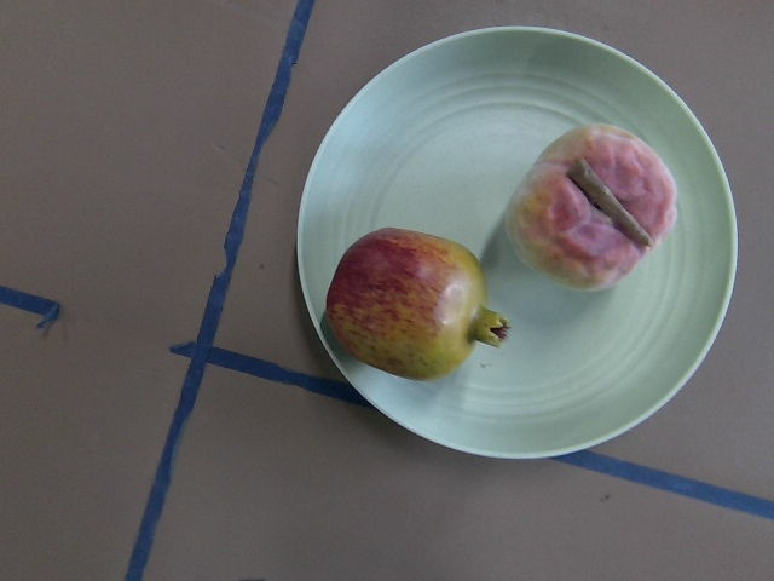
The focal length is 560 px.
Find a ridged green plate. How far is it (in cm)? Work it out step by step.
Position in the image: (428, 151)
Edges: (298, 242), (735, 242)
Apparent span = 735 - 298 = 437 px
Actual span ~ 22.9 cm
Depth = focal length * actual span / apparent span = 560 * 22.9 / 437 = 29.3 cm
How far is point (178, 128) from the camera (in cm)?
33.3
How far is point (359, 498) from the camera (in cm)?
31.6
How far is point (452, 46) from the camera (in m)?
0.30
